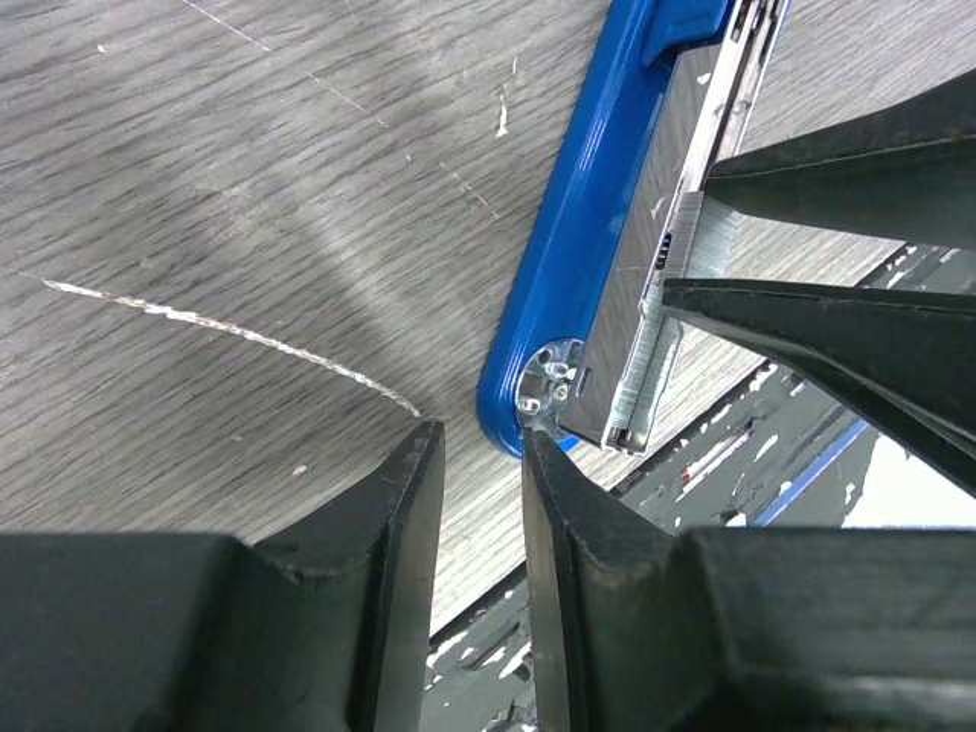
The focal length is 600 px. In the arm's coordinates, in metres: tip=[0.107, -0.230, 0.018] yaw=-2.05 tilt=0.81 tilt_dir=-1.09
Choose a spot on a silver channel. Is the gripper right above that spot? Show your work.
Silver channel: at (717, 80)
Spot straight below the gripper: (463, 426)
Gap right in the picture ≈ 0.047 m
Gap up in the picture ≈ 0.084 m
Picture right, in the arm's axes = (cos(yaw), sin(yaw)) = (cos(-2.05), sin(-2.05)) = (-0.461, -0.887)
Picture up, in the arm's axes = (-sin(yaw), cos(yaw)) = (0.887, -0.461)
Move = gap right · picture right + gap up · picture up = 0.047 · (-0.461, -0.887) + 0.084 · (0.887, -0.461) = (0.053, -0.080) m
Target = tip + move = (0.107, -0.230) + (0.053, -0.080) = (0.160, -0.310) m
Length of the move = √(0.053² + (-0.080)²) = 0.096 m
Lined up (within 0.02 m)? 0.096 ≥ 0.02, so no
